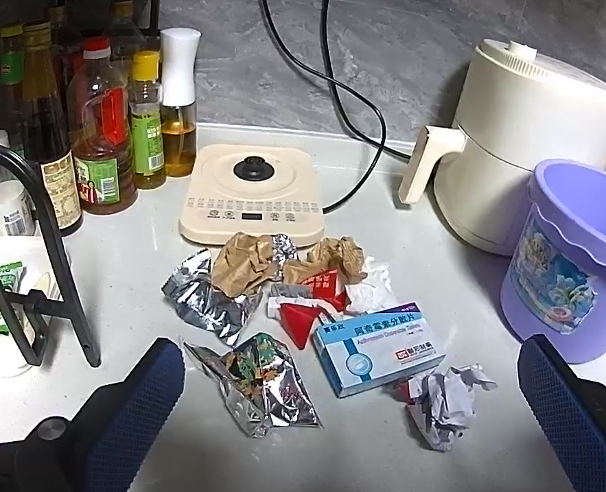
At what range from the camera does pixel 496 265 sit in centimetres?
51.5

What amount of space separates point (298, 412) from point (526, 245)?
0.902 ft

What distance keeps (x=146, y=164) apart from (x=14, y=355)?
1.042ft

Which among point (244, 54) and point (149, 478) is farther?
point (244, 54)

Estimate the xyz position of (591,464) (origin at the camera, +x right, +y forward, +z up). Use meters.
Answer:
(0.057, 0.063, -0.046)

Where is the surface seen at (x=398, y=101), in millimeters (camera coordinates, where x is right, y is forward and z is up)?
(147, 625, 226)

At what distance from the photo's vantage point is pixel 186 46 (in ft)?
1.62

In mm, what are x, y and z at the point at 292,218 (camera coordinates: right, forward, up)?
(-12, 502, 33)

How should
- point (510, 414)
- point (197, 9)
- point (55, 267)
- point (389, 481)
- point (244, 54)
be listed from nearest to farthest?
point (55, 267)
point (389, 481)
point (510, 414)
point (197, 9)
point (244, 54)

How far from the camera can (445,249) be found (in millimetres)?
532

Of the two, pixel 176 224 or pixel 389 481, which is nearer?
pixel 389 481

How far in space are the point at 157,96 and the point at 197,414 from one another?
39.8cm

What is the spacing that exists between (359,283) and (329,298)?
0.04m

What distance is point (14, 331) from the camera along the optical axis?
0.838 feet

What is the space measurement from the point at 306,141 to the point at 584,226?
44.9 centimetres

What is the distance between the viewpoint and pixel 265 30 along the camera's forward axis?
1.806 feet

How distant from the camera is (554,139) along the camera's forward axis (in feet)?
1.35

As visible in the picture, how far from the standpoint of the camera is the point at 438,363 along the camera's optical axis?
0.37 m

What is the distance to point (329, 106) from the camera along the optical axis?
62.8 cm

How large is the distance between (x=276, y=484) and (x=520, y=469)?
0.667ft

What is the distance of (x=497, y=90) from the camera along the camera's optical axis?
17.14 inches

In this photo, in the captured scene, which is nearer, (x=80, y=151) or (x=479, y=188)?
(x=80, y=151)

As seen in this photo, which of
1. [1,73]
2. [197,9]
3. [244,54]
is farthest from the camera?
[244,54]
